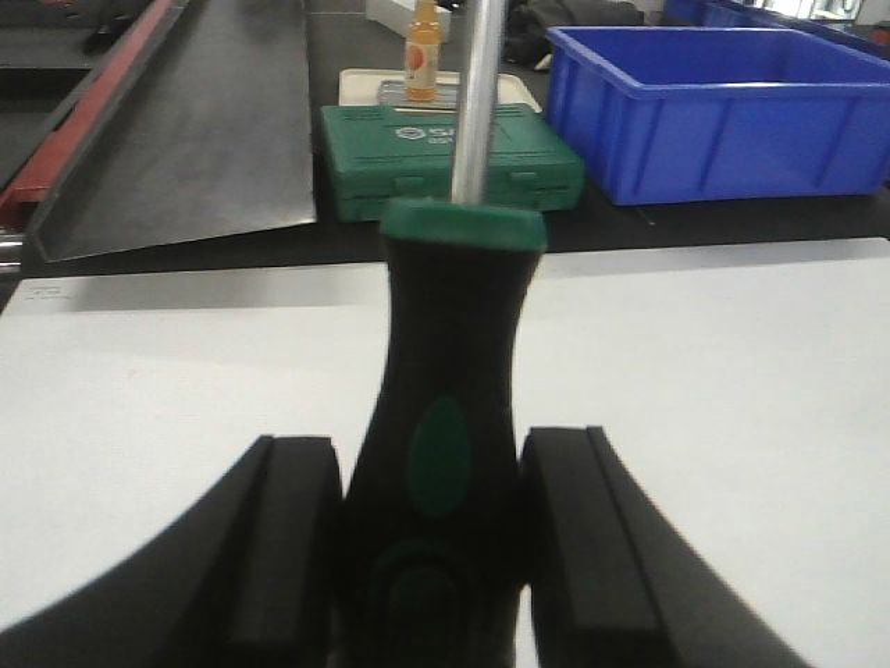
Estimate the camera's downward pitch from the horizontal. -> 36 degrees
